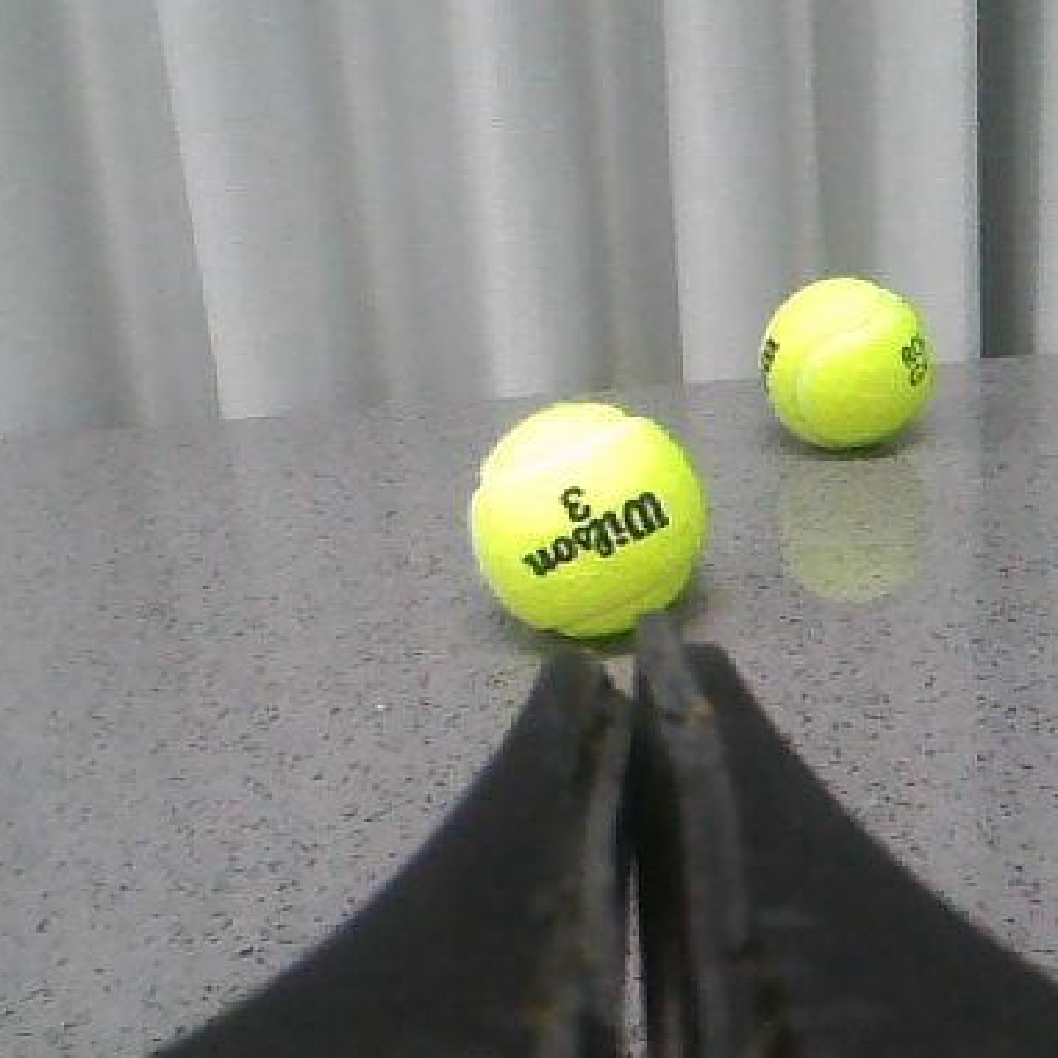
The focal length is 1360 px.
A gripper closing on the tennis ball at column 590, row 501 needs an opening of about 6.5cm.
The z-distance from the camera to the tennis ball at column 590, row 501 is 37.1cm.
